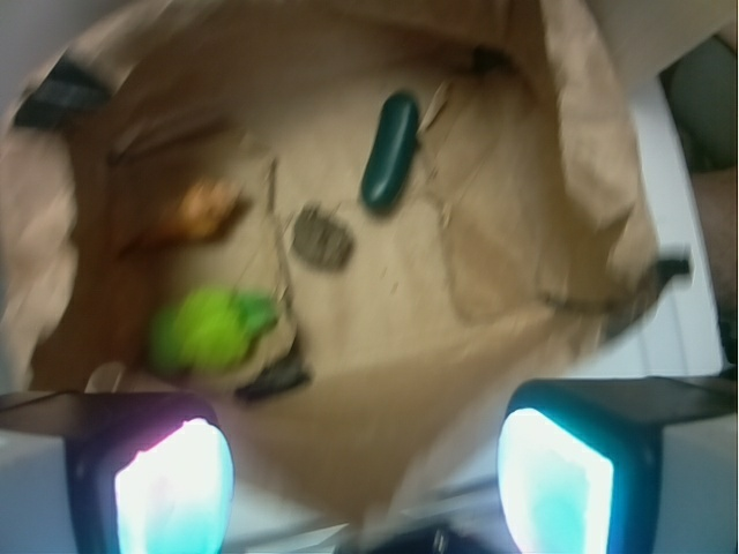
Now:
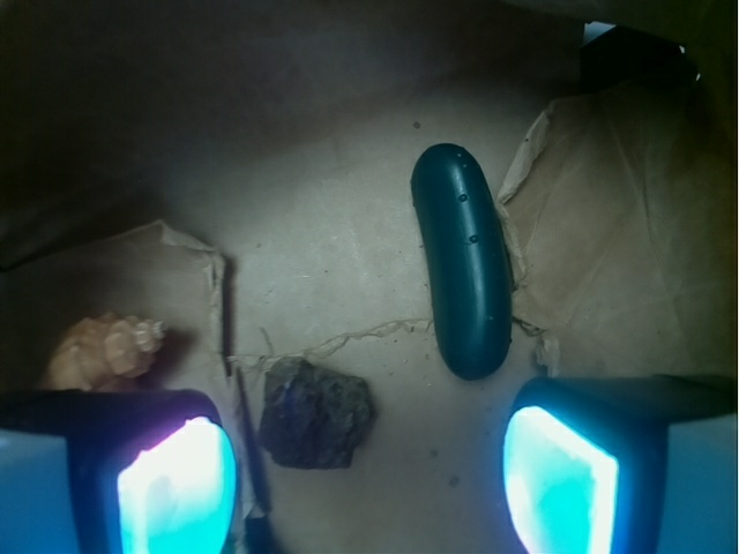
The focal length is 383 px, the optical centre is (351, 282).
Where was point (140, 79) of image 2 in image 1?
[239, 51]
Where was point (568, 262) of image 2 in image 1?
[460, 166]
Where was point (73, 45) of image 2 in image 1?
[217, 33]
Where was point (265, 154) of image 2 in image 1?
[296, 98]
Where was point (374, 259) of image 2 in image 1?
[356, 161]
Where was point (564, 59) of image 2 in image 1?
[465, 54]
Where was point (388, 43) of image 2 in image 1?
[369, 41]
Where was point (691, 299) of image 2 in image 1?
[527, 189]
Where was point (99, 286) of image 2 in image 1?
[195, 170]
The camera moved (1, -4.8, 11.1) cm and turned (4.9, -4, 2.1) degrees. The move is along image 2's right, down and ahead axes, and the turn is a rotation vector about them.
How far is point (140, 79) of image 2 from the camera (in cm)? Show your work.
Same point in image 1: (239, 51)
Lens distortion: too large to triangulate
Depth ≈ 10.3 cm
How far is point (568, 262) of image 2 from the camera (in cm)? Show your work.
Same point in image 1: (460, 166)
Lens distortion: small
With the camera's turn undone = (460, 166) rotated by (-4.9, 4, -2.1) degrees = (483, 194)
Parallax in x = 483 - 568 = -85 px
Pixels from centre = 483 - 351 = 132 px
Depth = (focal length * move right - pixels from centre * move ahead) / parallax = (383 * 1 - 132 * 11.1) / (-85) = (383 - 1465.2) / (-85) = -1082.2 / (-85) = 12.7 cm
